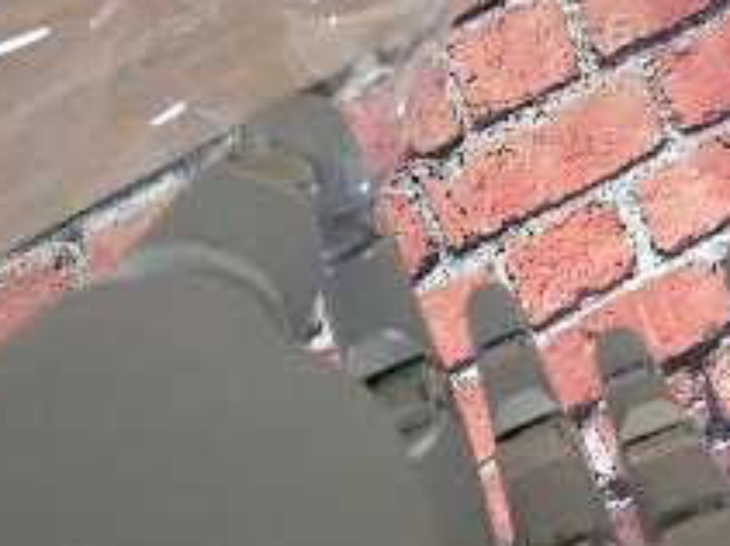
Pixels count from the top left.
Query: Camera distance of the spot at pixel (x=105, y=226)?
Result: around 575 mm
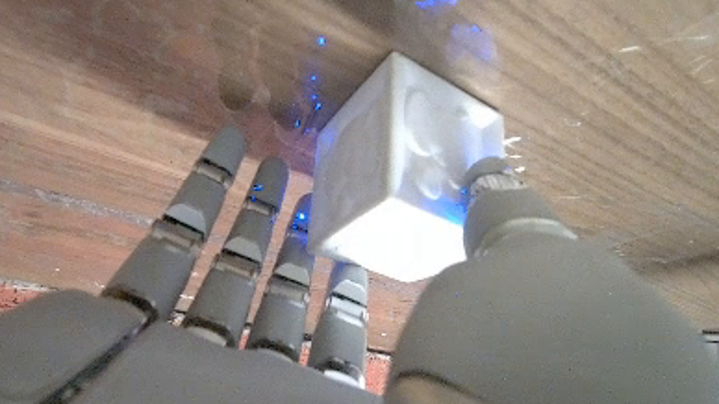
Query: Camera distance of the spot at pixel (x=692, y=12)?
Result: around 136 mm
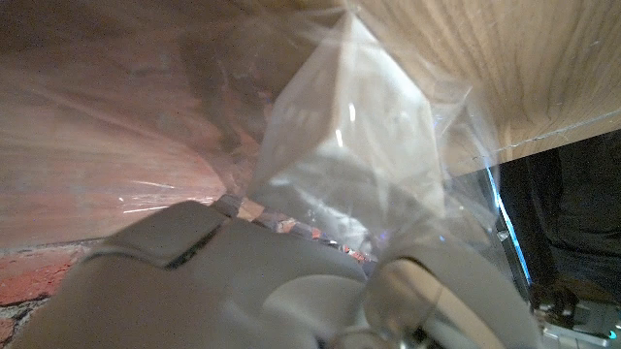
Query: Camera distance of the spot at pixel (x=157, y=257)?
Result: around 55 mm
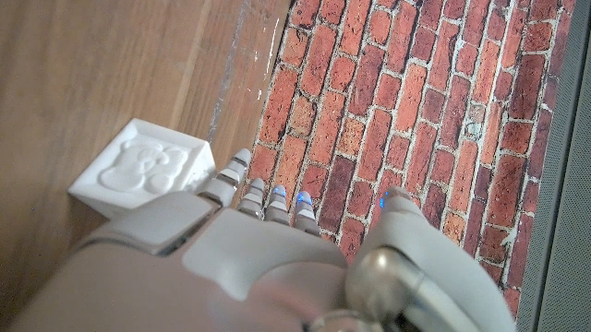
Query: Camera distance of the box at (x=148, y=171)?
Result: around 115 mm
